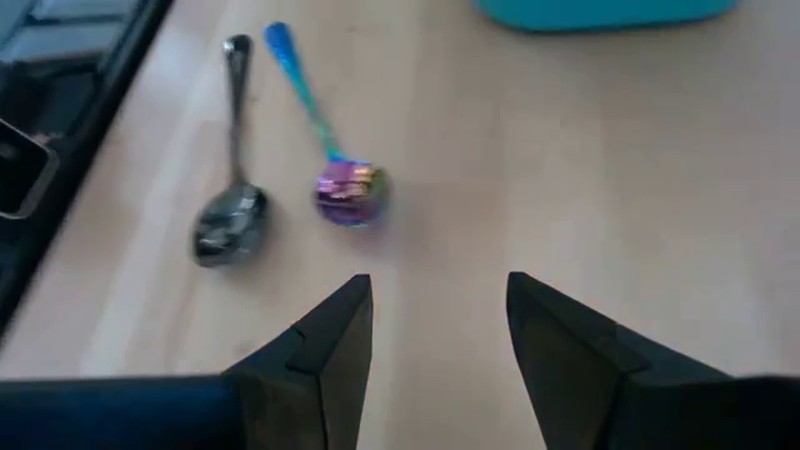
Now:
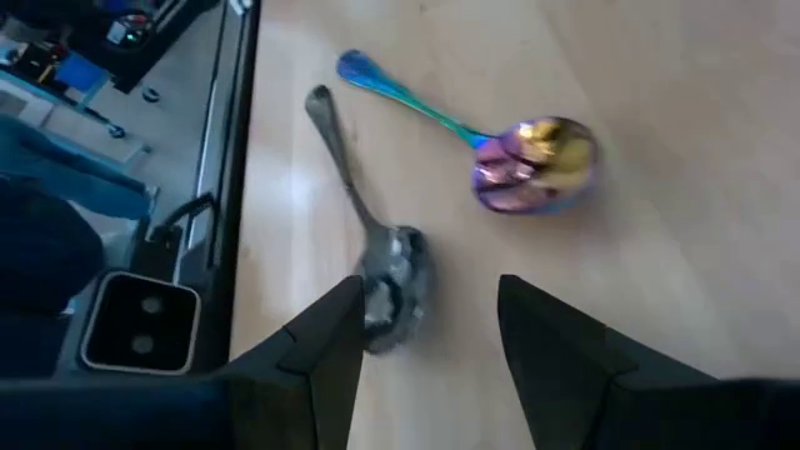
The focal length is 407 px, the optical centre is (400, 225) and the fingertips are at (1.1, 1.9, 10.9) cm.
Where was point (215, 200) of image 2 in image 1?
[100, 73]
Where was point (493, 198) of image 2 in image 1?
[321, 203]
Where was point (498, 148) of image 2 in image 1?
[342, 171]
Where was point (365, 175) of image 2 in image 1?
[250, 133]
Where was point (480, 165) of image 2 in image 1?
[324, 178]
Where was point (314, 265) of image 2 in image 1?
[177, 184]
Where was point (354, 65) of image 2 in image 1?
[281, 43]
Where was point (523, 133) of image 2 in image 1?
[357, 171]
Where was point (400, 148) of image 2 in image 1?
[284, 129]
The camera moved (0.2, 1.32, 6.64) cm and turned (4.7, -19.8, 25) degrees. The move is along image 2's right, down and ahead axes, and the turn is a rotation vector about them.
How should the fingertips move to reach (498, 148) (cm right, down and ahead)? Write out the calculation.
In image 1: (342, 171)
Lens distortion: small
With the camera's turn undone = (342, 171) rotated by (-4.7, 19.8, -25) degrees = (469, 203)
Parallax in y = 203 - 148 = 55 px
Pixels from centre = 203 - 225 = -22 px
Depth = (focal length * move down - pixels from centre * move ahead) / parallax = (407 * 1.32 - (-22) * 6.64) / 55 = (537.24 - (-146.08)) / 55 = 683.32 / 55 = 12.4 cm
Right of the camera = (x - centre x) * depth / focal length = (498 - 400) * 12.4 / 407 = 3.0 cm
Down from the camera = (y - centre y) * depth / focal length = (148 - 225) * 12.4 / 407 = -2.3 cm
Offset = (right, down, depth) - fingertips = (3.0, -2.3, 12.4) - (1.1, 1.9, 10.9) = (1.9, -4.2, 1.5) cm
If I closed now, would that point be between the fingertips? no
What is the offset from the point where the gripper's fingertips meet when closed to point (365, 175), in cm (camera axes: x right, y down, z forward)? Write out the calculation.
In image 1: (250, 133)
Lens distortion: small
With the camera's turn undone = (250, 133) rotated by (-4.7, 19.8, -25) degrees = (378, 209)
Parallax in y = 209 - 175 = 34 px
Pixels from centre = 209 - 225 = -16 px
Depth = (focal length * move down - pixels from centre * move ahead) / parallax = (407 * 1.32 - (-16) * 6.64) / 34 = (537.24 - (-106.24)) / 34 = 643.48 / 34 = 18.9 cm
Right of the camera = (x - centre x) * depth / focal length = (365 - 400) * 18.9 / 407 = -1.6 cm
Down from the camera = (y - centre y) * depth / focal length = (175 - 225) * 18.9 / 407 = -2.3 cm
Offset = (right, down, depth) - fingertips = (-1.6, -2.3, 18.9) - (1.1, 1.9, 10.9) = (-2.7, -4.2, 8.0) cm
If I closed now, would that point be between the fingertips? no
